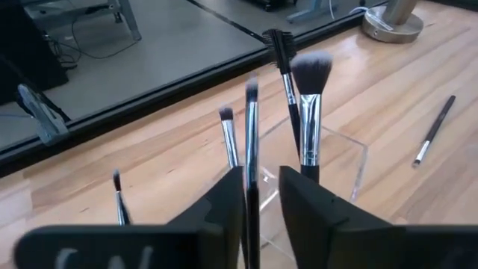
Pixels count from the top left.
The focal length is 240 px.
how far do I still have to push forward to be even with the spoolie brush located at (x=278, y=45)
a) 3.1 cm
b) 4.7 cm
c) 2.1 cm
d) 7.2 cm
d
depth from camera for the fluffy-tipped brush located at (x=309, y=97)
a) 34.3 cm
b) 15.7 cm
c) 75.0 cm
b
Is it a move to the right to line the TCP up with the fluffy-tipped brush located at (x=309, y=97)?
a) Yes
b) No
a
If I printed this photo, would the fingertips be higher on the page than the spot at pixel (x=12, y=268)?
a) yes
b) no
a
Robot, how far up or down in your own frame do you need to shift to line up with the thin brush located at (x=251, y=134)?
1.1 cm up
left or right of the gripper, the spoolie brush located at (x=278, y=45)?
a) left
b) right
b
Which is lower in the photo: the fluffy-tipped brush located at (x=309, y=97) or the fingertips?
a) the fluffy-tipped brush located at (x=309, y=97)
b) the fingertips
b
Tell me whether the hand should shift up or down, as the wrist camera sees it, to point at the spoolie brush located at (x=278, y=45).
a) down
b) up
b
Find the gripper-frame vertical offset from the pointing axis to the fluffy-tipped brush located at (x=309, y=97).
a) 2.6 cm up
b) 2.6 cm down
a
